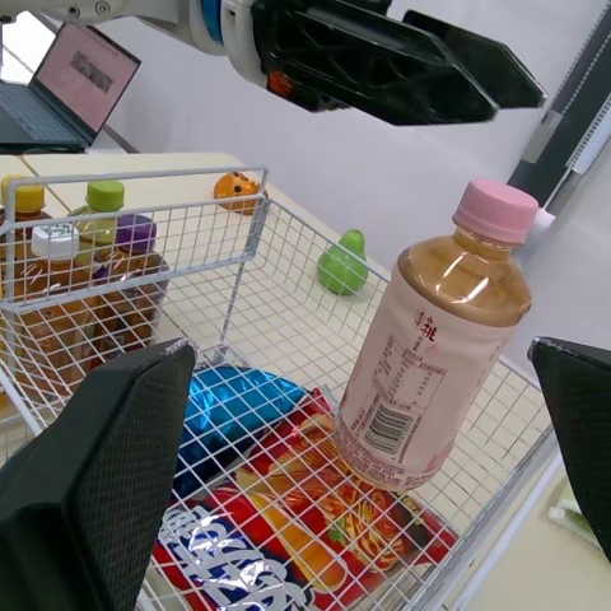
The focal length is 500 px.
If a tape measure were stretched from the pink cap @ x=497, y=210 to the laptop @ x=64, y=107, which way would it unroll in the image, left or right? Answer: Left
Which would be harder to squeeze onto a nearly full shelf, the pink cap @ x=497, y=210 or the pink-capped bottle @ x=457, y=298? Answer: The pink-capped bottle
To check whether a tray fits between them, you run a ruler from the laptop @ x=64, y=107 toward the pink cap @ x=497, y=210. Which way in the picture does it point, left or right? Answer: Right
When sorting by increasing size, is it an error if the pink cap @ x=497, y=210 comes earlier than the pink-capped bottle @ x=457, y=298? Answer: No
